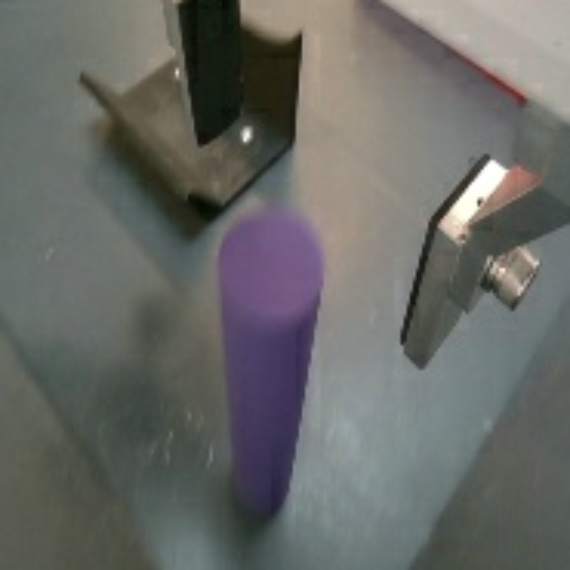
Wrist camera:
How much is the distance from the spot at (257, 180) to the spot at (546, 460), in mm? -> 233 millimeters
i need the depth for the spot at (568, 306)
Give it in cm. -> 31.7 centimeters
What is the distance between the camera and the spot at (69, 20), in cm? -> 43.2 centimeters
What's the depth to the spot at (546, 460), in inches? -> 9.5 inches
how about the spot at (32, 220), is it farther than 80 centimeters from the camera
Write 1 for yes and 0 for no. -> 0
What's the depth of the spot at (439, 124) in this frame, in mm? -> 400 millimeters
